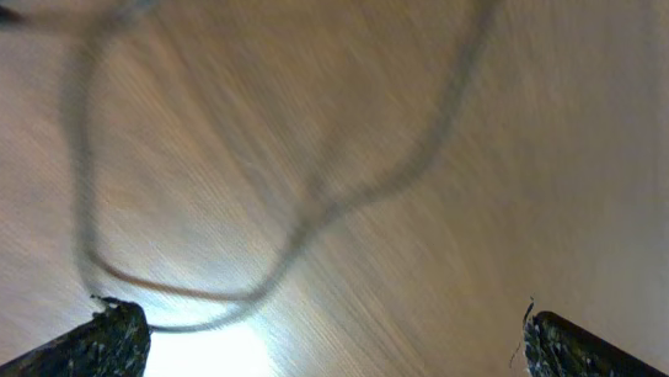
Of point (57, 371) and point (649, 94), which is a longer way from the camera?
Point (649, 94).
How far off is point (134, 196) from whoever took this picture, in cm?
~20.4 centimetres.
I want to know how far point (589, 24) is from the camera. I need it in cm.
~23.2 centimetres.
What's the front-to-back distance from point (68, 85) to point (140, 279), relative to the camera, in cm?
~4.6 centimetres.
